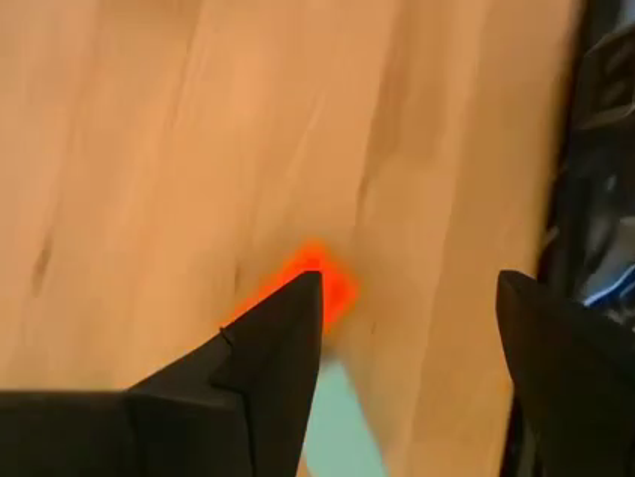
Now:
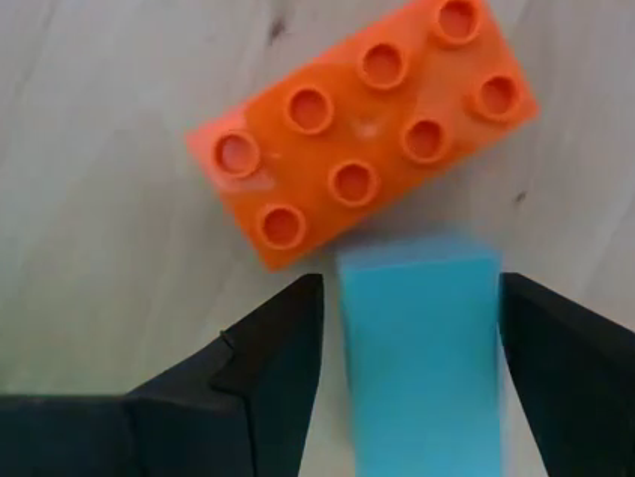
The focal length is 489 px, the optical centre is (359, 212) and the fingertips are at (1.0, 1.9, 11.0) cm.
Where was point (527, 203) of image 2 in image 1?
[375, 336]
